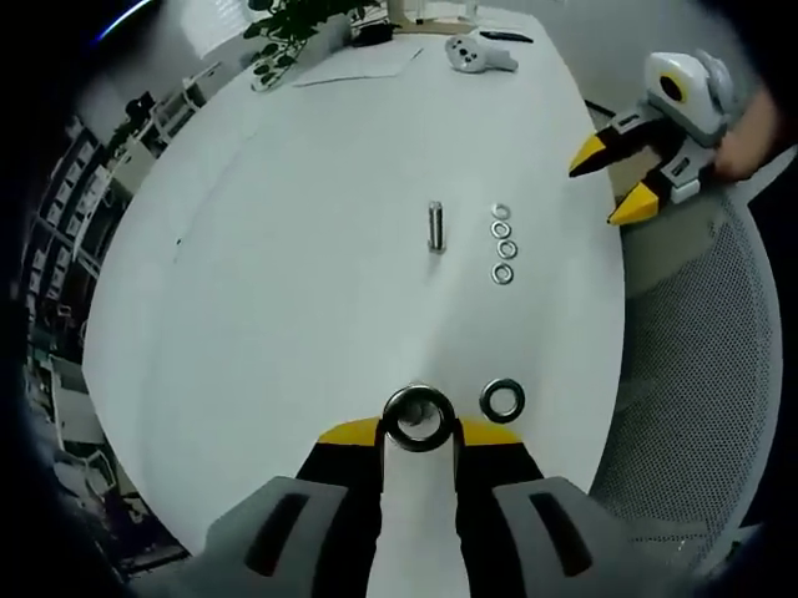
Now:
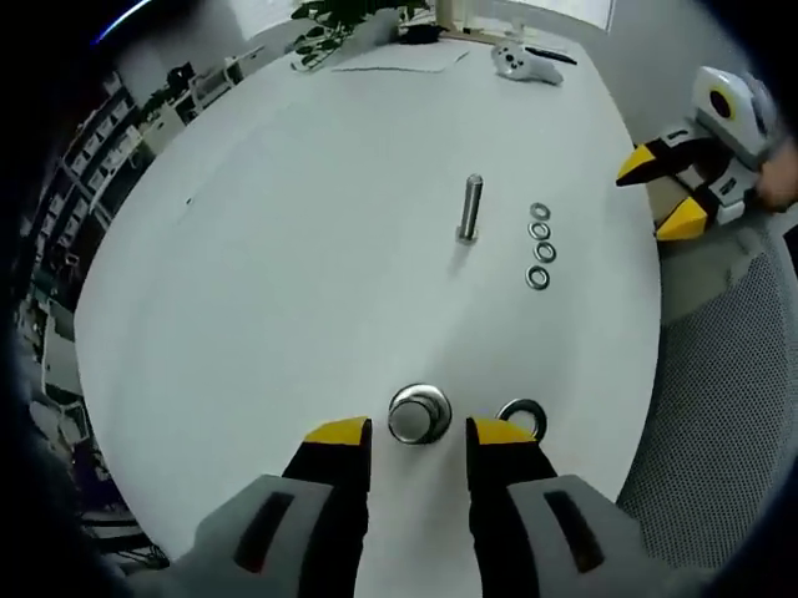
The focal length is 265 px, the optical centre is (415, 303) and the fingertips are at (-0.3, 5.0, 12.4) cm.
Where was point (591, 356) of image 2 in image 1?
[559, 337]
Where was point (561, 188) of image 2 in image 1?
[519, 184]
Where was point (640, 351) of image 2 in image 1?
[606, 326]
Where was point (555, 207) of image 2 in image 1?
[514, 204]
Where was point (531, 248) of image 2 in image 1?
[495, 247]
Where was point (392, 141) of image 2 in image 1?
[358, 159]
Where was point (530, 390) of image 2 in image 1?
[508, 373]
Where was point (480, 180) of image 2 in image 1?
[440, 205]
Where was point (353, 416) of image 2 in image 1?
[365, 417]
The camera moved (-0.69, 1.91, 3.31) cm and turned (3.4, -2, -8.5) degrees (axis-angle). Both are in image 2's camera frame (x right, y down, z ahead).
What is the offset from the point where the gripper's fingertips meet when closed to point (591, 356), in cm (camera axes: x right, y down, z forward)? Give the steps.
Same point in image 1: (559, 337)
Lens distortion: too large to triangulate
Estimated depth ≈ 15.7 cm
Right of the camera ≈ 12.7 cm
Down from the camera ≈ 3.9 cm
From the fingertips = (right, down, depth) − fingertips = (12.7, 3.9, 15.7) − (-0.3, 5.0, 12.4) = (13.0, -1.1, 3.3) cm
Is that point where the fingertips would close? no
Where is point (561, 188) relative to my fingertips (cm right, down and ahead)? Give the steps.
Same point in image 1: (519, 184)
Lens distortion: too large to triangulate
Estimated depth ≈ 21.4 cm
Right of the camera ≈ 14.4 cm
Down from the camera ≈ -11.3 cm
From the fingertips = (right, down, depth) − fingertips = (14.4, -11.3, 21.4) − (-0.3, 5.0, 12.4) = (14.7, -16.3, 9.0) cm
Is that point where the fingertips would close? no
